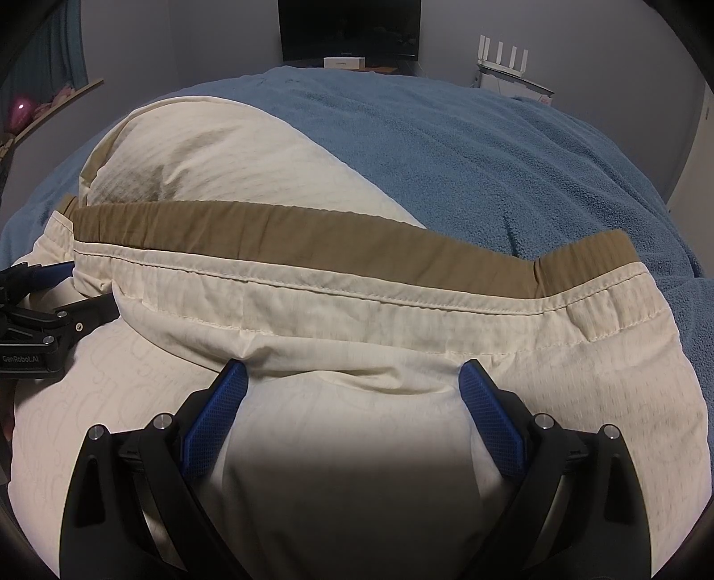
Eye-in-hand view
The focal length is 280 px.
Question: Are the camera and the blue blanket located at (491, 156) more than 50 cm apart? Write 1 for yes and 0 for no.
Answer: 0

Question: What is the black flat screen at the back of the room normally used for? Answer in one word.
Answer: Viewing

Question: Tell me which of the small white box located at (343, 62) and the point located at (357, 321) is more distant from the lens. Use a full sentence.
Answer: Of the small white box located at (343, 62) and the point located at (357, 321), the more remote from the camera is the small white box.

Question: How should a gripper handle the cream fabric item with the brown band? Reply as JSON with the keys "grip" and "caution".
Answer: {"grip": "pinch the fabric firmly near the brown band", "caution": "lift slowly so the cloth does not snag or bunch up"}

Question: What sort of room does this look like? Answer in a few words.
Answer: A bedroom with grey walls

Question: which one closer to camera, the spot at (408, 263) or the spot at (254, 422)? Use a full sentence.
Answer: Comparing how far the spot at (408, 263) and the spot at (254, 422) are from the camera, the nearer is the spot at (254, 422).

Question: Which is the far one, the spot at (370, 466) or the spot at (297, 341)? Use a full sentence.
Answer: Between the spot at (297, 341) and the spot at (370, 466), the one that lies farther from the camera is the spot at (297, 341).

